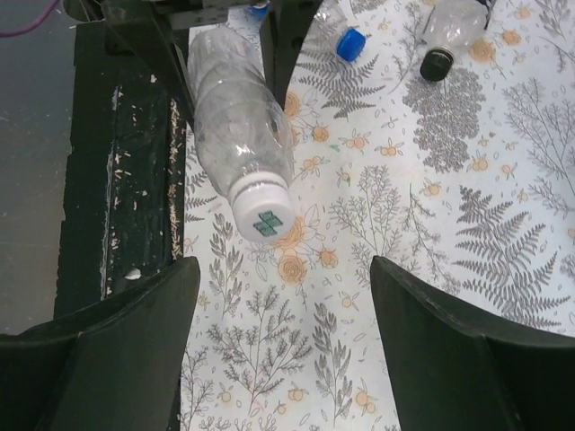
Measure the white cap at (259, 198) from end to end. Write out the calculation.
True size ≈ 3.5 cm
Edge pixels: (253, 172), (270, 241)
Apparent size = √((270 − 253)² + (241 − 172)²) = 71 px
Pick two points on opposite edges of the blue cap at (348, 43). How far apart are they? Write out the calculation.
True size ≈ 2.7 cm
Edge pixels: (340, 38), (360, 52)
Apparent size = √((360 − 340)² + (52 − 38)²) = 24 px
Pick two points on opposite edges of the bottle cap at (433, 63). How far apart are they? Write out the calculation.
True size ≈ 2.8 cm
Edge pixels: (424, 59), (448, 71)
Apparent size = √((448 − 424)² + (71 − 59)²) = 27 px
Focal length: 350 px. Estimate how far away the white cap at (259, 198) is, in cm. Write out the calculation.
Depth = focal length × true size ÷ apparent size = 350 × 3.5 ÷ 71 = 17.3 cm
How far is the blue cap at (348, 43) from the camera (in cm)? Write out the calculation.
Depth = focal length × true size ÷ apparent size = 350 × 2.7 ÷ 24 = 39.4 cm
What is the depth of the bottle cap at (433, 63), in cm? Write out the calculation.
Depth = focal length × true size ÷ apparent size = 350 × 2.8 ÷ 27 = 36.3 cm
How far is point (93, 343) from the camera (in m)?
0.07
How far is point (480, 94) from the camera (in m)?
0.39
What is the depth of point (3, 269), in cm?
38.8
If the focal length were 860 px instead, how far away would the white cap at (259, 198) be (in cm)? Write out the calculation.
Depth = focal length × true size ÷ apparent size = 860 × 3.5 ÷ 71 = 42.4 cm
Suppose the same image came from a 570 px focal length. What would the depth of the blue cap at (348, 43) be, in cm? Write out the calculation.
Depth = focal length × true size ÷ apparent size = 570 × 2.7 ÷ 24 = 64.1 cm
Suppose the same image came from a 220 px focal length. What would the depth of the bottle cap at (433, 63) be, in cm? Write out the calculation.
Depth = focal length × true size ÷ apparent size = 220 × 2.8 ÷ 27 = 22.8 cm
